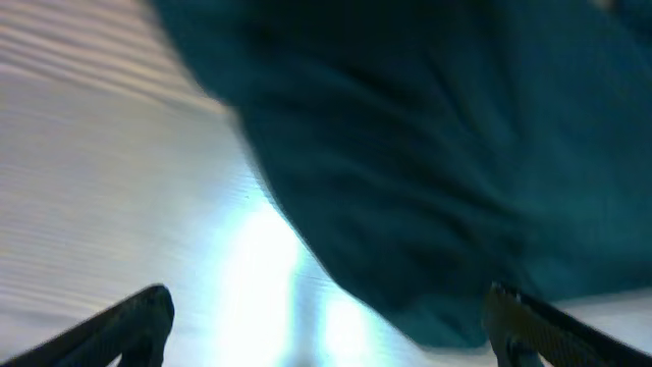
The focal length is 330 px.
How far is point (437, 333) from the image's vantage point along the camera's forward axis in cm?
28.8

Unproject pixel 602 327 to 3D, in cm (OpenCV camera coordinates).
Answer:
(24.3, 12.7, 29.1)

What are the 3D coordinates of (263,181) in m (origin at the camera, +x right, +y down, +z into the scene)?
(-0.048, -0.002, 0.246)

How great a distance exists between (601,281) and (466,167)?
163mm

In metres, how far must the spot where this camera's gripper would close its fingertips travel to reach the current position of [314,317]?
0.202

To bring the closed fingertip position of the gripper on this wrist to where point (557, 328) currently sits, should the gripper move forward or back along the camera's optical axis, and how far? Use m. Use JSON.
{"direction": "back", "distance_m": 0.030}

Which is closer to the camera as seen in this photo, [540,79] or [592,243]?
[540,79]

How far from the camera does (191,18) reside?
21.3cm

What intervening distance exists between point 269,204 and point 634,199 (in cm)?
28.2

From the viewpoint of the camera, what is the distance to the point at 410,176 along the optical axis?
248mm

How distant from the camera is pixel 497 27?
215mm

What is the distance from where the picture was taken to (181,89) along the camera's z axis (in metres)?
0.226

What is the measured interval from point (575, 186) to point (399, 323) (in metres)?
0.177

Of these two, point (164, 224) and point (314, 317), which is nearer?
point (164, 224)

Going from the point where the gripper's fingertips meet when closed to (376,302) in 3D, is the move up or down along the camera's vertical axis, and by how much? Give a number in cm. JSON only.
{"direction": "down", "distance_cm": 6.5}

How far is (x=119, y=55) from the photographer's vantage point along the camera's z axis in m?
0.219

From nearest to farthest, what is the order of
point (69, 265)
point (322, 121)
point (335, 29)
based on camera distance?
1. point (335, 29)
2. point (322, 121)
3. point (69, 265)

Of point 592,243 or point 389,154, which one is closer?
point 389,154

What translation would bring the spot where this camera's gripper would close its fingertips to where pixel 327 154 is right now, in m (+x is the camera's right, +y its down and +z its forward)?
(0.000, -0.055, 0.146)

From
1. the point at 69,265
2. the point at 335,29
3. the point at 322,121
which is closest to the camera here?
the point at 335,29

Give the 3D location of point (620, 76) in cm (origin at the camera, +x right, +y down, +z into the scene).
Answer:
(20.3, -7.4, 22.8)

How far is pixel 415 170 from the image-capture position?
24.6 centimetres

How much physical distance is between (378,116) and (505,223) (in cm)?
13.3

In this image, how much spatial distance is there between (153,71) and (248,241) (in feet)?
0.452

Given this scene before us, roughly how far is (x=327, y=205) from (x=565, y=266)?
20.6 centimetres

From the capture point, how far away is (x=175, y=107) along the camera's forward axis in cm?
22.9

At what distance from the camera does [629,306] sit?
285mm
